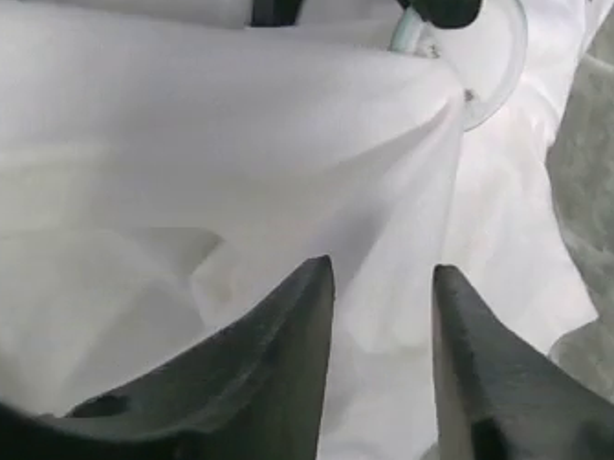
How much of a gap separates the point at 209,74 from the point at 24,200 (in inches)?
2.32

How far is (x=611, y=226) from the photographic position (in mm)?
273

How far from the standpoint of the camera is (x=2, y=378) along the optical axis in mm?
212

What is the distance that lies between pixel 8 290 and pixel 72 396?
1.36 inches

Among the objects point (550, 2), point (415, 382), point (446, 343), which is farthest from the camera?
point (550, 2)

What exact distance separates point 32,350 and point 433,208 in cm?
12.1

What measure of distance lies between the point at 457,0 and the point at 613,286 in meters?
0.17

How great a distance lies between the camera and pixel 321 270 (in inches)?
5.48

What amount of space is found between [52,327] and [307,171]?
0.10 m

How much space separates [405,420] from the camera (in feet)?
0.62

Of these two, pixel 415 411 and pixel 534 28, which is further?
pixel 534 28

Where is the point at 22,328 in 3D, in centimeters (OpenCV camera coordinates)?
(-7.8, 2.7, 21.4)

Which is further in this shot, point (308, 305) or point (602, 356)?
point (602, 356)

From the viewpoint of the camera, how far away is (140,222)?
193 mm

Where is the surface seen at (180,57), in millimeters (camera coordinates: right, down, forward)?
(-29, -40, 171)

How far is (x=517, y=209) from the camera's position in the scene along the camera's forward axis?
0.25m

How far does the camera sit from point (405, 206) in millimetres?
170

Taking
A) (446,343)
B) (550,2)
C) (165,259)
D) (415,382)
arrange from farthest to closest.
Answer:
1. (550,2)
2. (165,259)
3. (415,382)
4. (446,343)

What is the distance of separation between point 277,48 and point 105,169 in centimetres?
5.2

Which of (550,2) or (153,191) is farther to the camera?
(550,2)

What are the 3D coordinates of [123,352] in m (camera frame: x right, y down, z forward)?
(-0.051, 0.035, 0.214)

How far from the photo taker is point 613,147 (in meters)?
0.27

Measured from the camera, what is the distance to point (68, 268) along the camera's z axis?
21.4 centimetres
